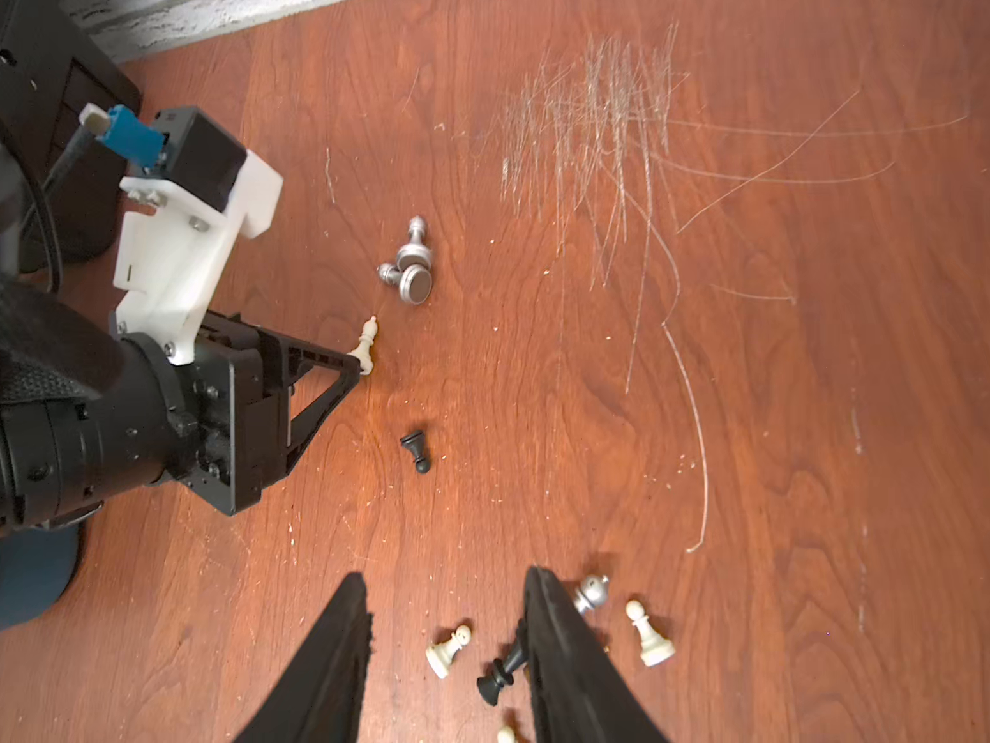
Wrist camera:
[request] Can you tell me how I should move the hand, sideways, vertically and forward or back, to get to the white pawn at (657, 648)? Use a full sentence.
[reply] Reaching the white pawn at (657, 648) means the fingers travel 3.7 in right, 4.5 in down and 2.3 in forward.
